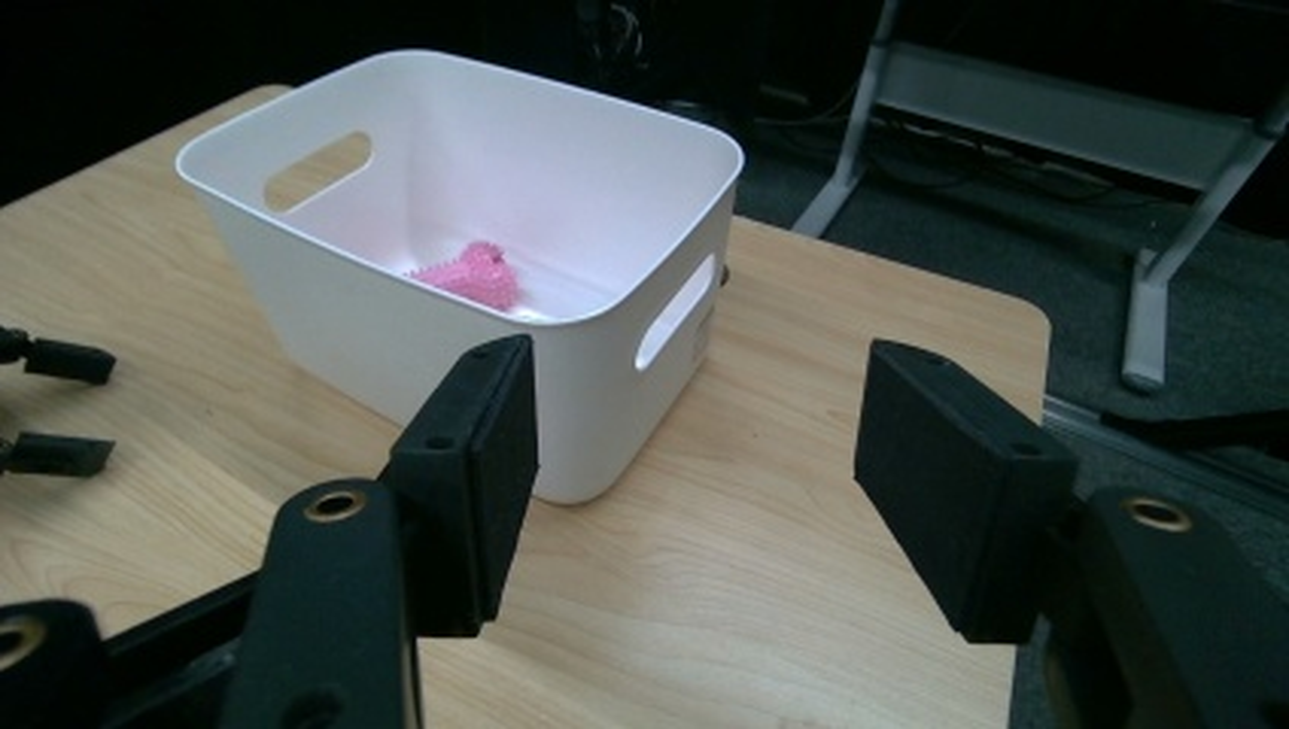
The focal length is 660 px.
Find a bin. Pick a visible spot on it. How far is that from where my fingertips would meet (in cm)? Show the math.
Where the fingertips would meet: at (695, 402), depth: about 11.2 cm
Bin: at (457, 229), depth: about 50.1 cm
Ahead = object depth - fingertip depth = 50.1 - 11.2 = 38.9 cm
Right of the fingertips: about -15.0 cm
Down from the fingertips: about -10.9 cm
Distance = sqrt(ahead^2 + right^2 + down^2) = sqrt(38.9^2 + (-15.0)^2 + (-10.9)^2) = 43.1 cm
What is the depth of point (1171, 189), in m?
1.746
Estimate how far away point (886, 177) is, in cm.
182.5
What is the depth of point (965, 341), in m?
0.460
